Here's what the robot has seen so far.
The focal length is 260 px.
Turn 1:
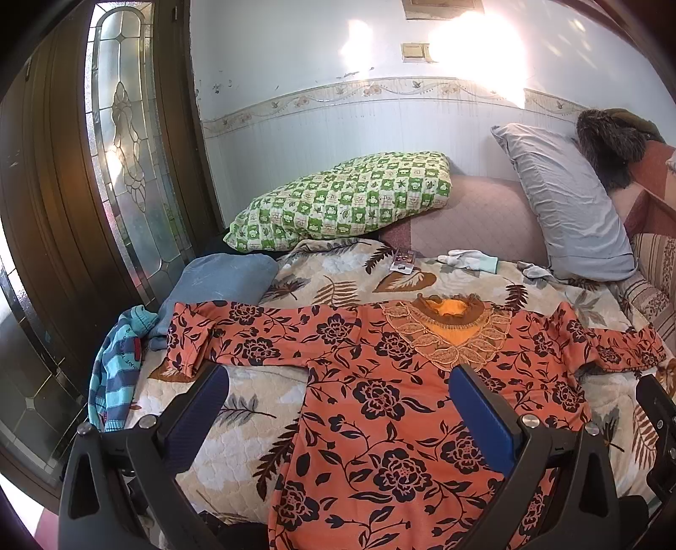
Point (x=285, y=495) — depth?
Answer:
The depth is 24.1 centimeters.
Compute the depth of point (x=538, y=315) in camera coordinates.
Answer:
Close to 44.6 centimeters.
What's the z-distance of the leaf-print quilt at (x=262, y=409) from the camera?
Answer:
35.7 centimeters or so.
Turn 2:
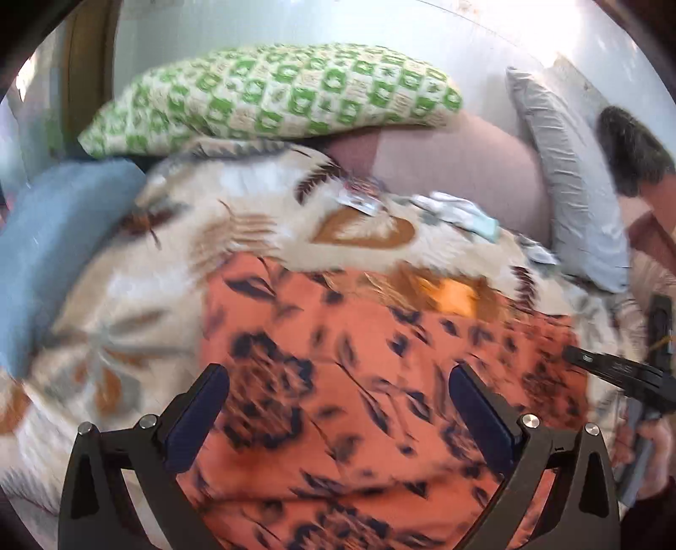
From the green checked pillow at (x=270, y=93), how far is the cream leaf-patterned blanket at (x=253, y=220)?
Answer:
Estimated: 19.8 centimeters.
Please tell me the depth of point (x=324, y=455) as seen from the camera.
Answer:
It's about 14.2 centimeters away.
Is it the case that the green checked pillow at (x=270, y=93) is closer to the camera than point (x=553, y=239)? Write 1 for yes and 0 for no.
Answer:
1
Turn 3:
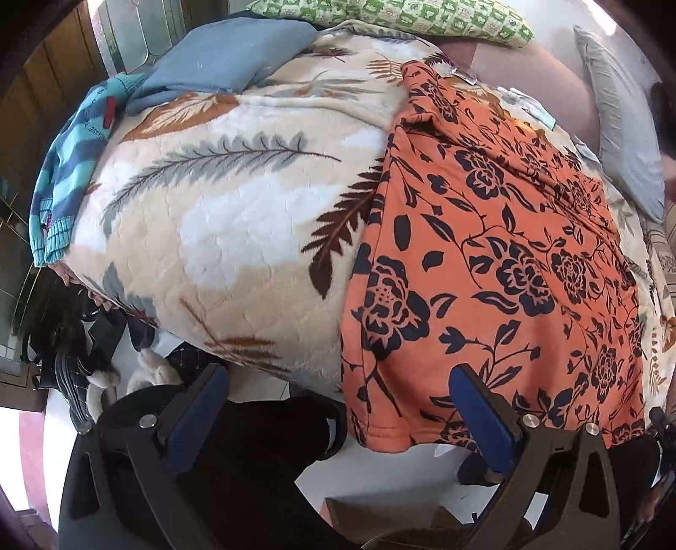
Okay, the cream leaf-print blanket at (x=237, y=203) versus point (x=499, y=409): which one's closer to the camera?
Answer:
The nearer one is point (x=499, y=409).
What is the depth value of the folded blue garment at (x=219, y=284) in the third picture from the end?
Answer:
It's about 58.2 centimeters away.
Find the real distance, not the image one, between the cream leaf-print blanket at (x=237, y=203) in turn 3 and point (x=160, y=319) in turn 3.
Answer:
Roughly 12.0 centimeters in a straight line.
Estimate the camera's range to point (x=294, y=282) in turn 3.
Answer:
Roughly 17.6 centimeters from the viewpoint.
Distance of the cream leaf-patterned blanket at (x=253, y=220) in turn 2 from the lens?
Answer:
The cream leaf-patterned blanket at (x=253, y=220) in turn 2 sits about 30.1 centimeters away.
